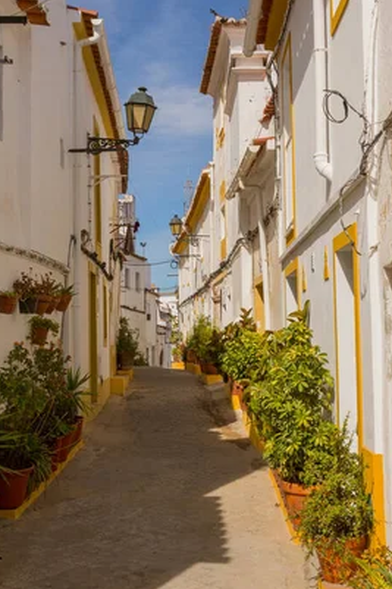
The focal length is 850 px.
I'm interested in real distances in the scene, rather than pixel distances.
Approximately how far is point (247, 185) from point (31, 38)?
17.8 feet

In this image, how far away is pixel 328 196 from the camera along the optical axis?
7.48 metres

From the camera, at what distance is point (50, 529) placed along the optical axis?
8.06 metres

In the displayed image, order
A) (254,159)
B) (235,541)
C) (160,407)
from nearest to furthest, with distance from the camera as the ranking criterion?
(235,541), (254,159), (160,407)

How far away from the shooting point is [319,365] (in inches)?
312

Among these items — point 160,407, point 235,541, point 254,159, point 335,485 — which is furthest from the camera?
point 160,407

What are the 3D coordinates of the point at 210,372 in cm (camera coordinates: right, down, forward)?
(37, 195, 2162)

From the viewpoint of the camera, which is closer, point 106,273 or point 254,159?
point 254,159

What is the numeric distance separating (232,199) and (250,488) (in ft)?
33.3

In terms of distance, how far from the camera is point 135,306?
1520 inches

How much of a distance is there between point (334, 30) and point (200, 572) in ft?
14.7

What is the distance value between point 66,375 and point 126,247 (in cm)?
1617

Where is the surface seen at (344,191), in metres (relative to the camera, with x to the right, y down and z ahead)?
(1.15, -0.80, 6.58)

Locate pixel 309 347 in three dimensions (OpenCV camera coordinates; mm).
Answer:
(1094, 510, 8271)

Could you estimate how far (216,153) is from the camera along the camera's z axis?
2252 cm

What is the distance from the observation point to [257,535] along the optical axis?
776 cm

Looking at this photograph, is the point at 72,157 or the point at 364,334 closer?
the point at 364,334

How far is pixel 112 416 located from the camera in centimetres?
1562

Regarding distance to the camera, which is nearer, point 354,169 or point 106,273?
point 354,169

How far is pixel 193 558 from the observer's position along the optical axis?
7106 millimetres

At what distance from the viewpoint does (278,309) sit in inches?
483

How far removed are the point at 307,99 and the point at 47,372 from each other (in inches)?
176

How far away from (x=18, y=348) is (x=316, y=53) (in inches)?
186
